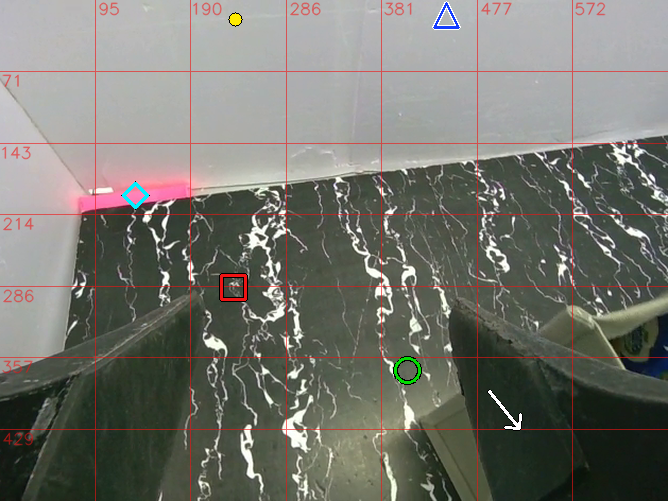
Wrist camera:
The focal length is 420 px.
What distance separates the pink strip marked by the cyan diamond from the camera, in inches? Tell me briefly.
Looks like 23.9 in.
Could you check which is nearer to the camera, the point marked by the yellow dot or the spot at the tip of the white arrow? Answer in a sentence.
The spot at the tip of the white arrow is the nearer one.
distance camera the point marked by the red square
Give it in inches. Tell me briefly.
Somewhere near 21.1 in.
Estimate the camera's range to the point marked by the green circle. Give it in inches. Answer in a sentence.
That's 19.2 in.
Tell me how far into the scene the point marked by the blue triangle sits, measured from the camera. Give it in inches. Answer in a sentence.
It's roughly 19.0 in from the lens.
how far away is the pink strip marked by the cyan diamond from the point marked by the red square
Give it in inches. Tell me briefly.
About 8.6 in apart.
